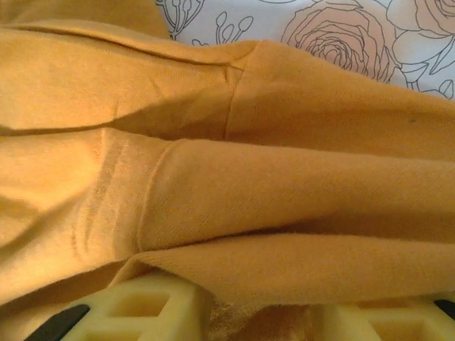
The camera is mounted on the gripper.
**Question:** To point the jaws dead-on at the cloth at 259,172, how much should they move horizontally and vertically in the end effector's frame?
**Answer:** 0.0 inches left; 1.4 inches up

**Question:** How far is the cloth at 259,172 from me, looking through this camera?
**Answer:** 3.0 inches

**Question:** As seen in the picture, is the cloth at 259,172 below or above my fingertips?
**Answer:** above

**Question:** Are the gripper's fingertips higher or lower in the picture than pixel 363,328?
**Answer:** higher

